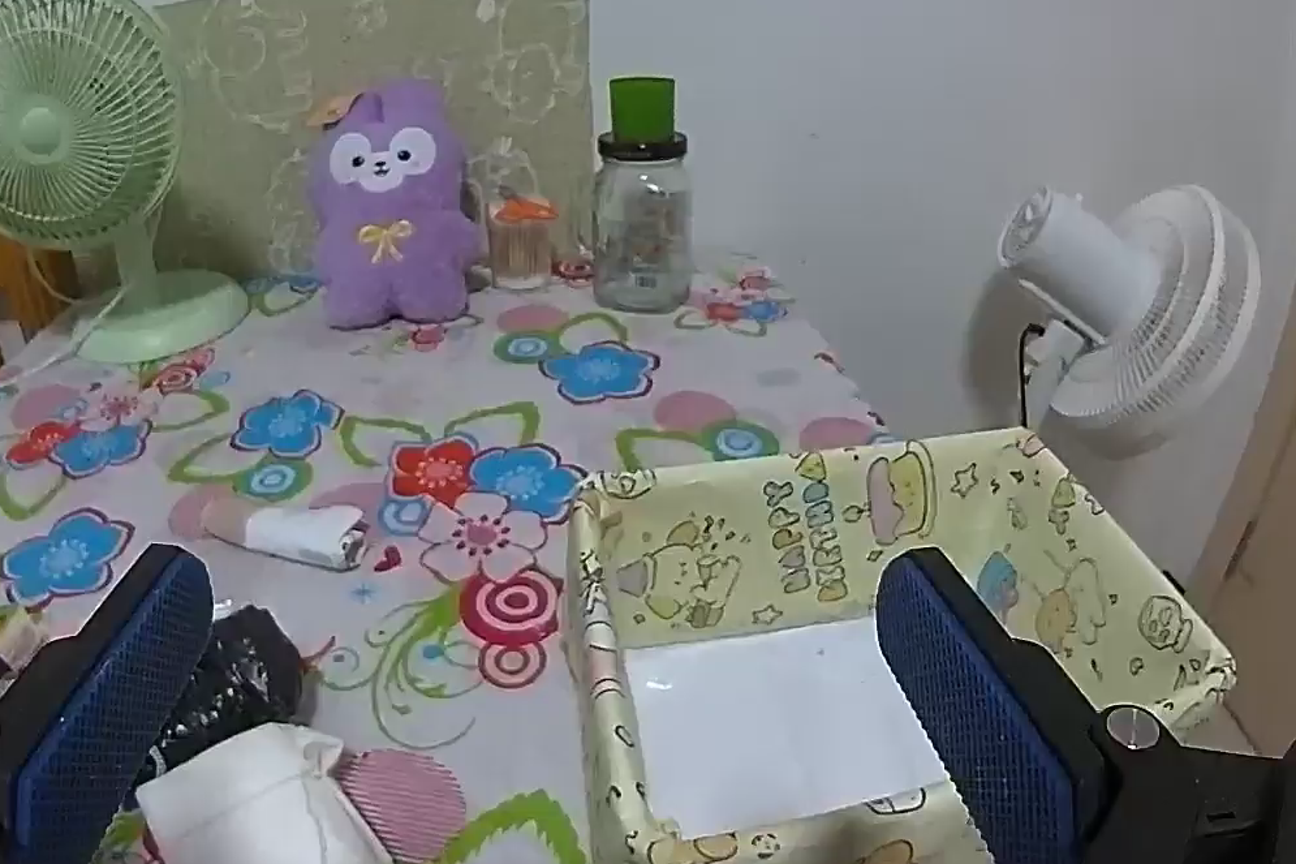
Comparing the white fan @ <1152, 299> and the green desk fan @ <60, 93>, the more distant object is the white fan.
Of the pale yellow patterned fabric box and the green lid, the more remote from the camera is the green lid.
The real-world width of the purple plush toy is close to 0.127 m.
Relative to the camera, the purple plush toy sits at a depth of 0.643 m.
